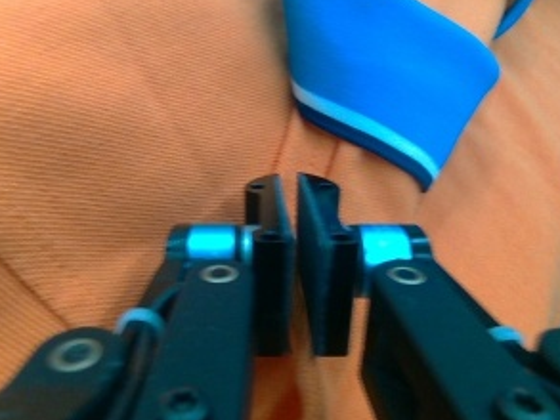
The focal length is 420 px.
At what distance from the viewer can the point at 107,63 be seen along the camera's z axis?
110 millimetres

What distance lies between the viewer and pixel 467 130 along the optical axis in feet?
0.597

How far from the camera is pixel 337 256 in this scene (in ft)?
0.261

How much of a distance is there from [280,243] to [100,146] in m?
0.057

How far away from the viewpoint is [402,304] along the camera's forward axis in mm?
67

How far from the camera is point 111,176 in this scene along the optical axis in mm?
105

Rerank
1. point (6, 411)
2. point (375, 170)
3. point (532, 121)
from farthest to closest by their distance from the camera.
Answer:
point (532, 121) > point (375, 170) > point (6, 411)

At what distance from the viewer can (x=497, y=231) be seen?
16.5 centimetres

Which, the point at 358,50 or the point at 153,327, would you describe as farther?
the point at 358,50

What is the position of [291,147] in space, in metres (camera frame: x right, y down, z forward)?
(0.003, -0.020, 0.133)

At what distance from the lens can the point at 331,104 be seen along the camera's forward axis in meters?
0.140

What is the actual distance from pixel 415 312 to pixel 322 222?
28 millimetres

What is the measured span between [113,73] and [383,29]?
9.5 centimetres

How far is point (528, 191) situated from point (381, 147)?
0.080 meters

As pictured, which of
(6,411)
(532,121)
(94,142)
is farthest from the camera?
(532,121)

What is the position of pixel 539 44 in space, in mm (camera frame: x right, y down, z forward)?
(141, -90, 233)

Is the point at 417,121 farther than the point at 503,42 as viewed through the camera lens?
No

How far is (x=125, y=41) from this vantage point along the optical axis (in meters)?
0.115

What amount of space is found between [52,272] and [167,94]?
58 mm

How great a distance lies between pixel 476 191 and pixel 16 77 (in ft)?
0.533

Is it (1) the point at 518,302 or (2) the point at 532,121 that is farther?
(2) the point at 532,121

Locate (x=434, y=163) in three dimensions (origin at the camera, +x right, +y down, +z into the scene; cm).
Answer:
(5.4, -1.7, 15.0)

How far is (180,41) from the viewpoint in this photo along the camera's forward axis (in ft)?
0.409
